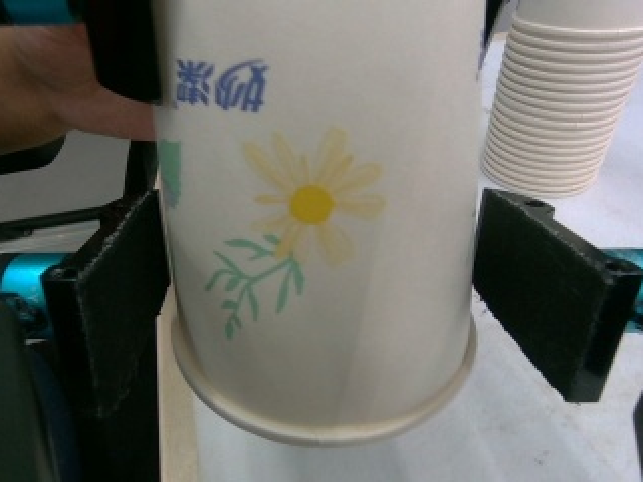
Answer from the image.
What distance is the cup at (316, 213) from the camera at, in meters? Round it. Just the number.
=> 0.08
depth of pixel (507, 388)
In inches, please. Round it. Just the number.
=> 7
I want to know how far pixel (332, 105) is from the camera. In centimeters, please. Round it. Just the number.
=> 7
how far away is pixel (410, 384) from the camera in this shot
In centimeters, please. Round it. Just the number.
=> 9
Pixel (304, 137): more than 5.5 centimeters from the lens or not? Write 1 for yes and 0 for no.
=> 1
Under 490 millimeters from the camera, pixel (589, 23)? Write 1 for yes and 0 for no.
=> 1
